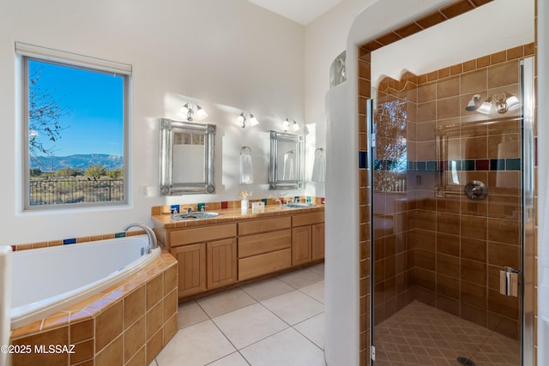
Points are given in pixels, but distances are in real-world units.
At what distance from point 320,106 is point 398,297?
284 cm

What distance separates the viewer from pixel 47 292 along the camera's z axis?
2.22 metres

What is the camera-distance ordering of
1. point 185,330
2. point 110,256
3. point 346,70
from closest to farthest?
point 346,70
point 185,330
point 110,256

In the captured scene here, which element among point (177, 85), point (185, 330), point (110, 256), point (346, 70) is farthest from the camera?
point (177, 85)

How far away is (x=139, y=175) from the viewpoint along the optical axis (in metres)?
2.85

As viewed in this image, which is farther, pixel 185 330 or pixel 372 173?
pixel 185 330

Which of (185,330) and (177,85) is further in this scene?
(177,85)

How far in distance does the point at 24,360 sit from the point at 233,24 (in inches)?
149

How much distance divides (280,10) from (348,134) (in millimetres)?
3219

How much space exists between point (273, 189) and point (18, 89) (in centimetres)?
293

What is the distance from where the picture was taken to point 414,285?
2.30 metres

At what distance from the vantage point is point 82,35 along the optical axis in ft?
8.35

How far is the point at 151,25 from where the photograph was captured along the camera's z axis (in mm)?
2898

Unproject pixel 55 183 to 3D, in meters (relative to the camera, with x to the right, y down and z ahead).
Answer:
(-2.21, 0.01, 2.60)

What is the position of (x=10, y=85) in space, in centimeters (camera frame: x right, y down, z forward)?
(-230, -85, 225)

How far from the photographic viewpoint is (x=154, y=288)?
1874 millimetres

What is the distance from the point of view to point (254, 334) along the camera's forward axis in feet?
6.90

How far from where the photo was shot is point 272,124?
3.87 meters

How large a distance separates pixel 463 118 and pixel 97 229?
3.58 m

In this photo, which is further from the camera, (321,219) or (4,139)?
(321,219)

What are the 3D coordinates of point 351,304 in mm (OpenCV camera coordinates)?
(457, 724, 1536)

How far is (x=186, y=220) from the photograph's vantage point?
257 cm

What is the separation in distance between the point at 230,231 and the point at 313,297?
1142 millimetres
